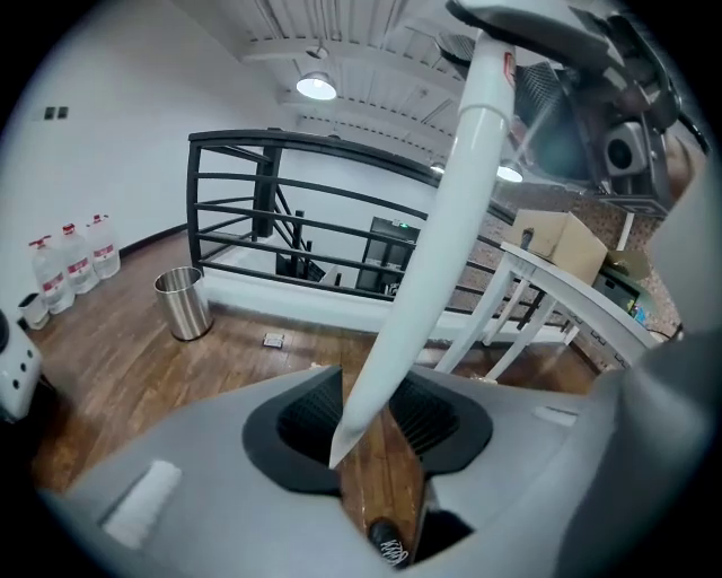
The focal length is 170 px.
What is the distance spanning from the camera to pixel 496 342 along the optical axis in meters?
1.277

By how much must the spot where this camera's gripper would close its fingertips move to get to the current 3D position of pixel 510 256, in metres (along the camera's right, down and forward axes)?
(0.480, -0.145, 0.343)

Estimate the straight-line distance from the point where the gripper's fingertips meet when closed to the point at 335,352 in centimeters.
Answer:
83.0

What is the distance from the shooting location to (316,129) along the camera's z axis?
4.084 metres

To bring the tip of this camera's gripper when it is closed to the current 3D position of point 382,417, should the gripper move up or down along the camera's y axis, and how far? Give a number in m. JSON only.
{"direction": "down", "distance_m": 0.508}

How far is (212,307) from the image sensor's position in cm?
85.2

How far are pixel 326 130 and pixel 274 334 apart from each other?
19.923ft

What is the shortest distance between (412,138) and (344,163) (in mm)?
2216

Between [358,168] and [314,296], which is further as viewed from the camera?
[358,168]

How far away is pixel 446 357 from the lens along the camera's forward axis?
0.680 meters

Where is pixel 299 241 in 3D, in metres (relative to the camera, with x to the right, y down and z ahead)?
(-1.301, -0.910, 3.361)

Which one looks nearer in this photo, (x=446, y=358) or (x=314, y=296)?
(x=446, y=358)

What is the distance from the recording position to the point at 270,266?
1973 mm

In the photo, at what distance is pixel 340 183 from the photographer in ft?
16.430

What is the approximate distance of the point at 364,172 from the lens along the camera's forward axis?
4903 millimetres

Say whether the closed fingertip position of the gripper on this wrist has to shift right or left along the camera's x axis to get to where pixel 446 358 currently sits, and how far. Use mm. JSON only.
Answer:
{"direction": "right", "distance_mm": 365}

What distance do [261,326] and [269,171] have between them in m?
1.594

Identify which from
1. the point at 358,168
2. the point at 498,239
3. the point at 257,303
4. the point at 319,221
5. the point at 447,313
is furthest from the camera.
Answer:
the point at 358,168

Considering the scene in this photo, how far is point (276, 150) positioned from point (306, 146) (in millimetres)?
1242

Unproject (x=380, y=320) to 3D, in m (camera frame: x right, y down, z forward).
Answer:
(0.119, 0.227, 1.073)

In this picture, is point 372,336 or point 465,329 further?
point 372,336

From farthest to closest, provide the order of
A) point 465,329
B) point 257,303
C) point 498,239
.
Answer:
point 498,239 > point 257,303 > point 465,329

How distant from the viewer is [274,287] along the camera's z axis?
3.444 feet

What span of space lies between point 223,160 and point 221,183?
384mm

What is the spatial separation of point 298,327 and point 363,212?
17.573 ft

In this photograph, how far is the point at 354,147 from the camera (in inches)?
24.99

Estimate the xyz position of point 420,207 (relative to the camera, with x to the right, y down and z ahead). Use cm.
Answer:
(206.8, -277.2, 559.7)
